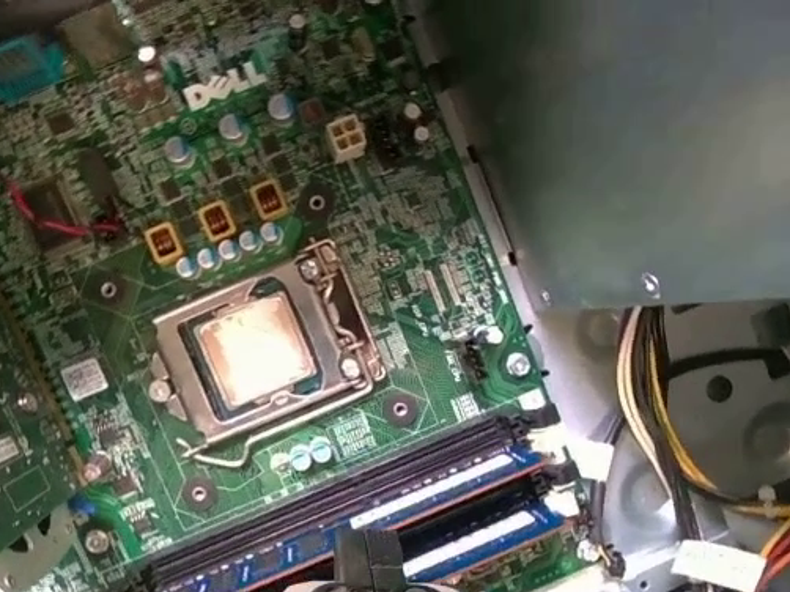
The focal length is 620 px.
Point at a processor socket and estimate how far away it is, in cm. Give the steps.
Pixel: (274, 350)
Edges: (166, 406), (362, 314)
Apparent span = √((362 − 166)² + (406 − 314)²) = 217 px
Actual span ≈ 7.2 cm
Depth = focal length × actual span ÷ apparent span = 620 × 7.2 ÷ 217 = 20.6 cm
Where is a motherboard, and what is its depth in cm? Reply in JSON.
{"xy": [211, 331], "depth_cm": 20.4}
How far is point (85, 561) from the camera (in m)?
0.215
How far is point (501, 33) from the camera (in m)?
0.167
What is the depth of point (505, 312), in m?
0.213
